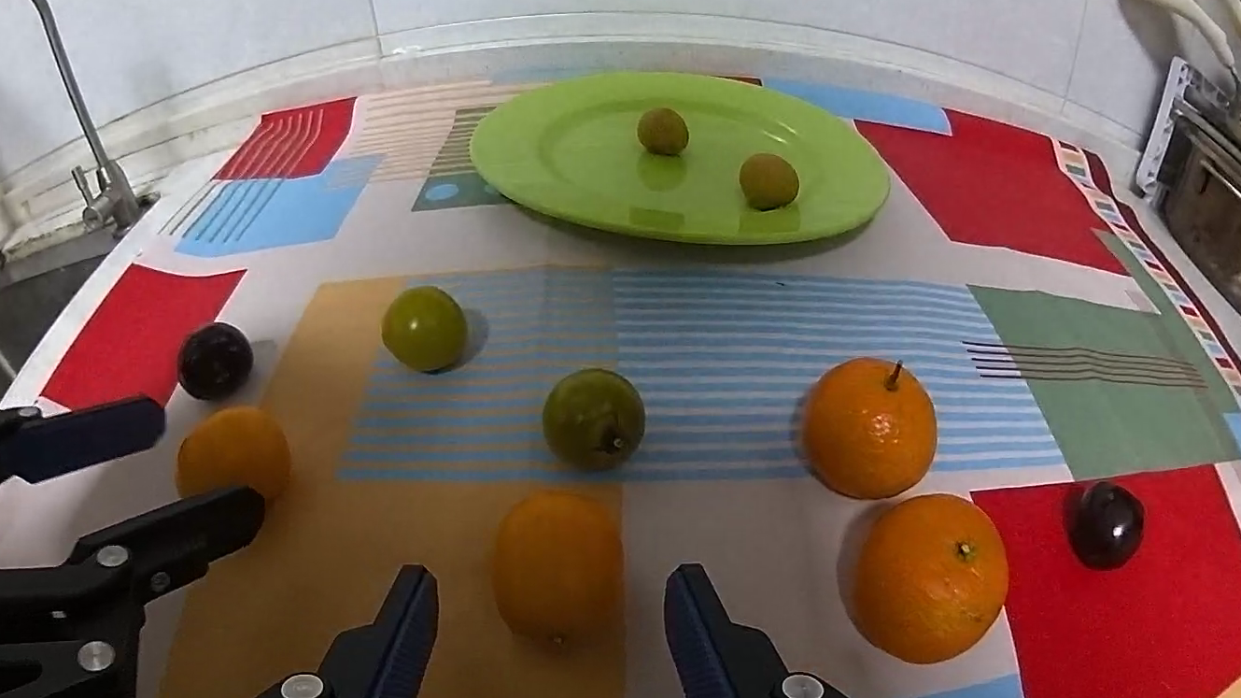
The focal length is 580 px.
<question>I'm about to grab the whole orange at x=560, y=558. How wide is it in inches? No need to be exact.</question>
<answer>The whole orange at x=560, y=558: about 1 inch.</answer>
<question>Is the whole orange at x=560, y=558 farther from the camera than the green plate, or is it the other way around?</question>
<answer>The green plate, by depth.</answer>
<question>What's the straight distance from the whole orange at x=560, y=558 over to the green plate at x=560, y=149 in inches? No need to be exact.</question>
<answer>It's about 10 inches.</answer>
